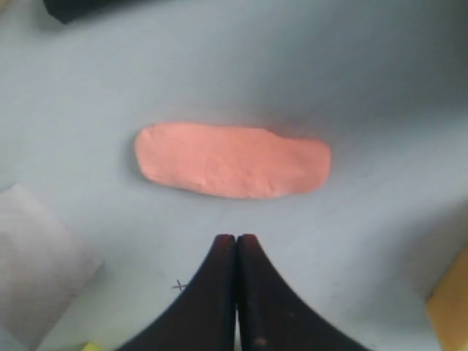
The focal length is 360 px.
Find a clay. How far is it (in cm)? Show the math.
Location: (236, 162)
Endpoints: (136, 153), (328, 170)
Span in the image = √((328 − 136)² + (170 − 153)²) = 193 px
Physical span ≈ 8.3 cm
Distance from the camera = focal length × physical span ÷ span in the image = 360 × 8.3 ÷ 193 = 15.5 cm
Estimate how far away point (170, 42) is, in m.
0.148
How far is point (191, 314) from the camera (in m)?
0.072
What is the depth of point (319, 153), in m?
0.148
